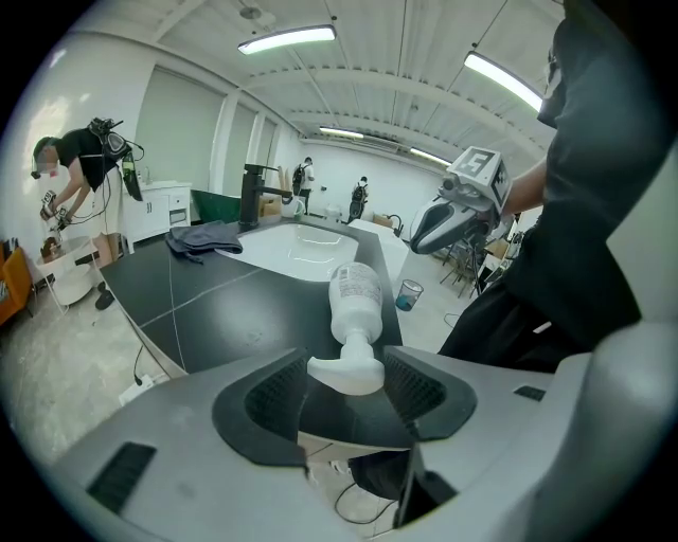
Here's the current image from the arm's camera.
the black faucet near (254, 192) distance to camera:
401 millimetres
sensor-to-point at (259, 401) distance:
46 millimetres
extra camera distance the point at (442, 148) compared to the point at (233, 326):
2671 millimetres
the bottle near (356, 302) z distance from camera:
145 millimetres
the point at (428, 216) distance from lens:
237 millimetres
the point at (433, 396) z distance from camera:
47 millimetres
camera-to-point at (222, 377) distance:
44 millimetres
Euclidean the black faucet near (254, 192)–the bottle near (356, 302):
450 millimetres
